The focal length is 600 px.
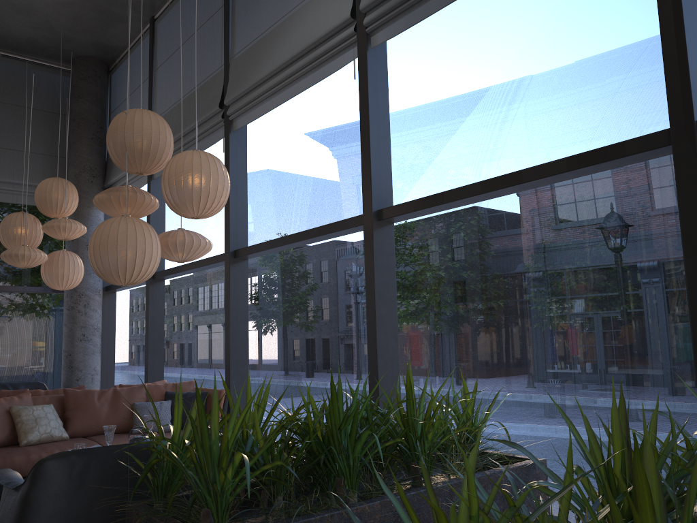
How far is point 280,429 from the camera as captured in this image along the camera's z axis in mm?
2483

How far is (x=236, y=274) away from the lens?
5.74 metres

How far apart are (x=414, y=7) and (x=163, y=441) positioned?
10.2 ft

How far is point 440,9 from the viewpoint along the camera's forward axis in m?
3.78

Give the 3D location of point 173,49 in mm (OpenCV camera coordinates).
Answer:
(-2079, -2525, 7189)

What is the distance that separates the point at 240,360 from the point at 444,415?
2.93m

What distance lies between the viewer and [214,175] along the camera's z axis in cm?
405

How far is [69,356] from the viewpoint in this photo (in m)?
8.19

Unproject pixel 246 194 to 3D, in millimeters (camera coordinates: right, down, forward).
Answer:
(-1004, -657, 5915)

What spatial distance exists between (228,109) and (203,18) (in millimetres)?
1420

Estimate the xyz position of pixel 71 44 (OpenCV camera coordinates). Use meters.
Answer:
(-3.86, -3.02, 8.42)

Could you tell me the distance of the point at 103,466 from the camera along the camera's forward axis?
2486 millimetres

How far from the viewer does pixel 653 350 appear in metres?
2.81

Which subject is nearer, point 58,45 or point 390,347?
point 390,347

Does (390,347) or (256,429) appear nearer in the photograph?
(256,429)

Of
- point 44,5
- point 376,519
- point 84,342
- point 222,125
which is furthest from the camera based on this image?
point 84,342

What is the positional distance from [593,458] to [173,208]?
319 cm

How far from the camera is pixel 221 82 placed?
607 centimetres

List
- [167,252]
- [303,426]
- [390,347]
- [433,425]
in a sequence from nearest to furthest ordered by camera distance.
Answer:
[303,426]
[433,425]
[390,347]
[167,252]

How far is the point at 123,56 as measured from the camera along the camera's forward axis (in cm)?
874

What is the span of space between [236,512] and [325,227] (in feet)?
8.23

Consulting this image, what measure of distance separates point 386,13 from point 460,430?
2853mm

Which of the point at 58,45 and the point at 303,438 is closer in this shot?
the point at 303,438
